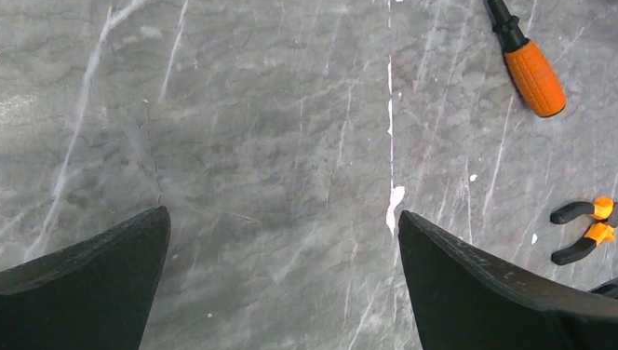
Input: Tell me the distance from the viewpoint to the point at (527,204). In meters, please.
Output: 0.350 m
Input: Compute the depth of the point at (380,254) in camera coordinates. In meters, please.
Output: 0.259 m
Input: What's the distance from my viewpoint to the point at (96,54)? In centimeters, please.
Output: 16.4 cm
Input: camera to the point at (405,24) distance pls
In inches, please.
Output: 10.2 in
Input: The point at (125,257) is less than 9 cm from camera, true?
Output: No
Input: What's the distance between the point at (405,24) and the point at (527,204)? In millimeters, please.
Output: 198 mm
